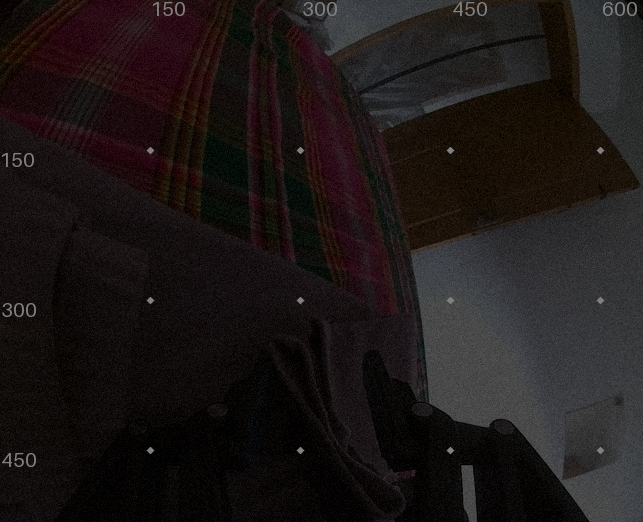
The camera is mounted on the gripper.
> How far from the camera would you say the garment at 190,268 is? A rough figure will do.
11 centimetres
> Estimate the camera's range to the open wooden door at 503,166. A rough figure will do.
120 centimetres
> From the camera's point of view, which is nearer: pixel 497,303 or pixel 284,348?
Pixel 284,348
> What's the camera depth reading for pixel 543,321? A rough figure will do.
106 centimetres
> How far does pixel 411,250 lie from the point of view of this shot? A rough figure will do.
137 centimetres
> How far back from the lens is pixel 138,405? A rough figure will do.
7 centimetres
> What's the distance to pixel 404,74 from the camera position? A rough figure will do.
144 centimetres
